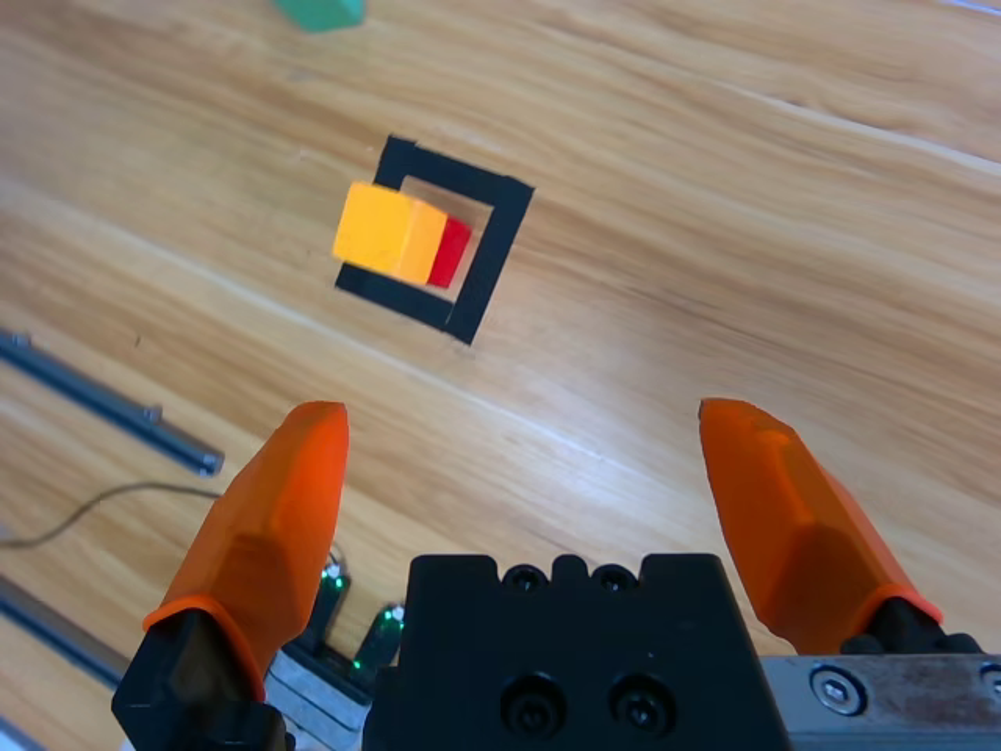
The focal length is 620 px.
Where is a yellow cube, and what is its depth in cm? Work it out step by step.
Location: (391, 230)
Edge pixels: (342, 216), (437, 248)
Size in pixels = sqrt((437 - 342)^2 + (248 - 216)^2) = 100 px
Actual size ≈ 5.2 cm
Depth = focal length * actual size / size in pixels = 620 * 5.2 / 100 = 32.2 cm
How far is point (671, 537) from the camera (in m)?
0.356
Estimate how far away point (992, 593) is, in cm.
31.5
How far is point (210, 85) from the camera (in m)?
0.420
